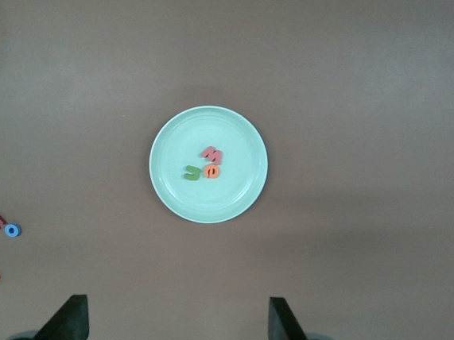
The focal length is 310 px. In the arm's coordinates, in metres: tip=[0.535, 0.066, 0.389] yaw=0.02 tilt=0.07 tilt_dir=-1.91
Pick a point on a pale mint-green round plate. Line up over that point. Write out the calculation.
Pale mint-green round plate: at (205, 200)
Going straight down, the gripper lands at: (198, 186)
Error right in the image ~ 0.012 m
Error up in the image ~ -0.025 m
Image right, in the arm's axes = (cos(yaw), sin(yaw)) = (cos(0.02), sin(0.02)) = (1.000, 0.020)
Image up, in the arm's axes = (-sin(yaw), cos(yaw)) = (-0.020, 1.000)
Move = error right * image right + error up * image up = 0.012 * (1.000, 0.020) + (-0.025) * (-0.020, 1.000) = (0.013, -0.025) m
Target = tip + move = (0.535, 0.066) + (0.013, -0.025) = (0.548, 0.041) m
Length of the move = sqrt(0.013**2 + (-0.025)**2) = 0.028 m
Lined up before moving (within 0.02 m)? 0.028 >= 0.02, so no
